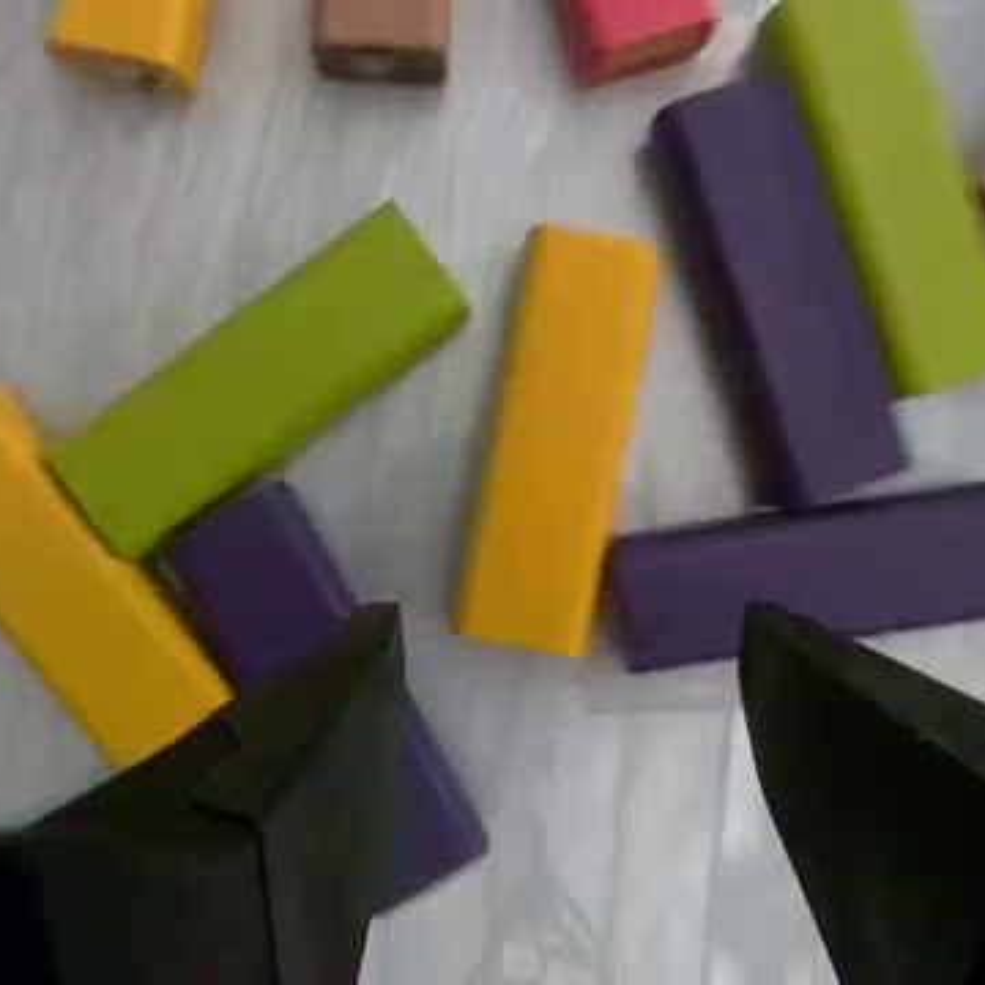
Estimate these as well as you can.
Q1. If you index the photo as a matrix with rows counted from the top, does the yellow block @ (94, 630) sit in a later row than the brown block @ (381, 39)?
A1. yes

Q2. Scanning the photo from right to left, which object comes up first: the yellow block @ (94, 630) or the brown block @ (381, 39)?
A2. the brown block

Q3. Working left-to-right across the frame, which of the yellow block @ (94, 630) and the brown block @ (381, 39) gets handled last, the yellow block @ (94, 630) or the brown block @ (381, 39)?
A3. the brown block

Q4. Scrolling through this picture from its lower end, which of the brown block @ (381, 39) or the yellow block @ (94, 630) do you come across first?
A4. the yellow block

